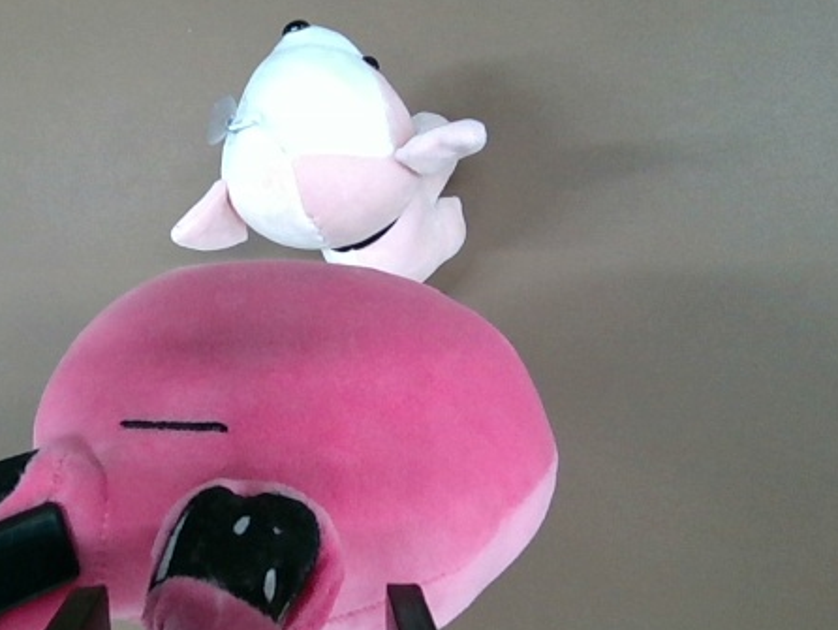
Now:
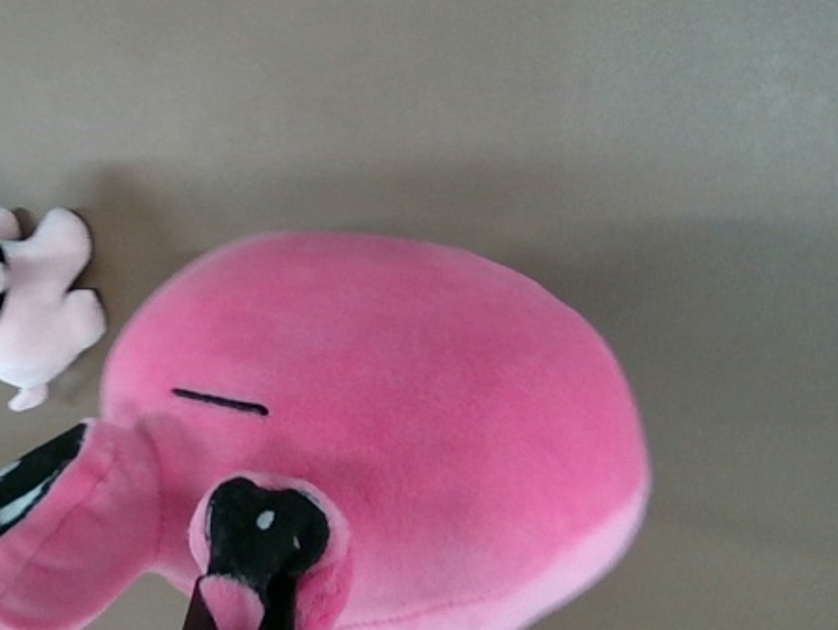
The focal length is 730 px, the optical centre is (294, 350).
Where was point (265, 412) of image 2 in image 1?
moved
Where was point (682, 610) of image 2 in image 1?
out of view
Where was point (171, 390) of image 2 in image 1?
moved
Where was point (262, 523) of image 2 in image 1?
moved
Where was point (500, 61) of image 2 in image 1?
out of view
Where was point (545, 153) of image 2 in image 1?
out of view
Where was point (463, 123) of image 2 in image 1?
out of view
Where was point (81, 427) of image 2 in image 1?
moved
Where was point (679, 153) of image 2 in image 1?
out of view
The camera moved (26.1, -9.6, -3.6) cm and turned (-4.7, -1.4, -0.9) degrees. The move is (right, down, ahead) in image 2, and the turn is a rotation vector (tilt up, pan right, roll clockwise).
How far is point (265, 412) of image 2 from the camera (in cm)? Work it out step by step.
Same point in image 1: it moved, so can't triangulate
Depth ≈ 19.8 cm
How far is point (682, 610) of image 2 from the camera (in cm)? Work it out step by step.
Same point in image 1: out of view, so can't triangulate
Depth ≈ 40.1 cm
